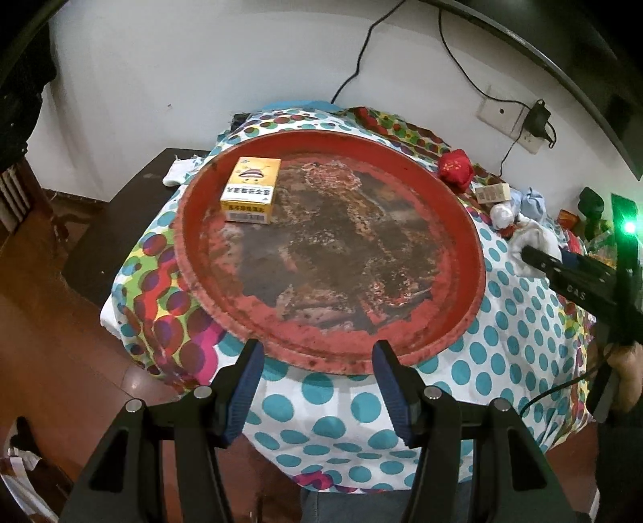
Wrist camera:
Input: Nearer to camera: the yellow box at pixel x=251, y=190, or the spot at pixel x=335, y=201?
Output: The yellow box at pixel x=251, y=190 is nearer the lens.
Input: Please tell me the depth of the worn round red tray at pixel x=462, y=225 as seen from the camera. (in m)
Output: Its depth is about 0.262 m.
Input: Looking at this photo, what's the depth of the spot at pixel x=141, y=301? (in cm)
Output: I'd say 18.4 cm.
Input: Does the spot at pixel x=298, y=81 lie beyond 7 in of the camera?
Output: Yes.
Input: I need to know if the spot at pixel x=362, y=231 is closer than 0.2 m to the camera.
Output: No.
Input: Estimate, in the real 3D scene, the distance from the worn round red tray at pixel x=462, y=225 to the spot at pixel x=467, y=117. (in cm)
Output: Looks like 29.9 cm.
